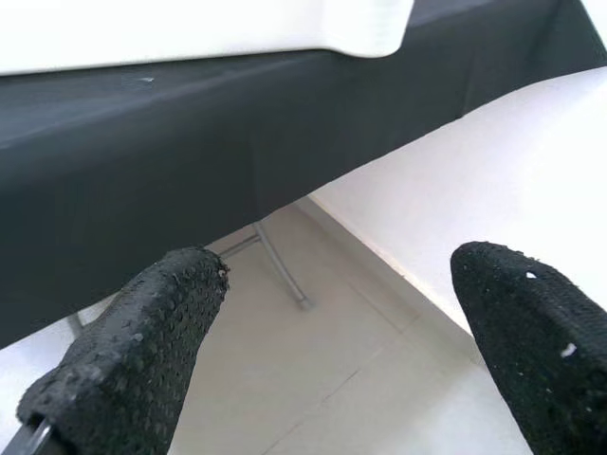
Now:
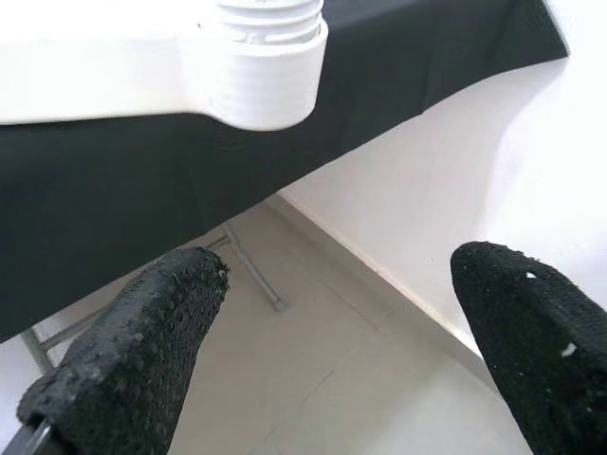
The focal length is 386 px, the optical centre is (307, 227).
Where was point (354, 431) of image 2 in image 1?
[374, 432]
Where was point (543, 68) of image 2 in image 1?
[585, 76]
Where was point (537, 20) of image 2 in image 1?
[581, 28]
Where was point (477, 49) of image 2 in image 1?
[517, 57]
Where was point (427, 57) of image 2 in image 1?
[467, 63]
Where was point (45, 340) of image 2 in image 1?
[83, 323]
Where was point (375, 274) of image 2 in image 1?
[401, 278]
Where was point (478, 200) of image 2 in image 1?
[511, 207]
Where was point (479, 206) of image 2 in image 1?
[511, 213]
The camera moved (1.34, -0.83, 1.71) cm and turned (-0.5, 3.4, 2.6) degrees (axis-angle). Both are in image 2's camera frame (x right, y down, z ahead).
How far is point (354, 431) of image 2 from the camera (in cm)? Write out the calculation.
Same point in image 1: (374, 432)
Lens distortion: small
Corrected for the turn = (374, 432) rotated by (0.5, -3.4, -2.6) degrees = (359, 423)
Shift in y = 423 - 431 = -8 px, too small to triangulate
Estimated depth: about 82.4 cm
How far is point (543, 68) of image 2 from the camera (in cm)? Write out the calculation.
Same point in image 1: (585, 76)
Lens distortion: small
Corrected for the turn = (585, 76) rotated by (0.5, -3.4, -2.6) degrees = (546, 67)
Shift in x = 546 - 543 = 3 px, too small to triangulate
Estimated depth: about 49.2 cm
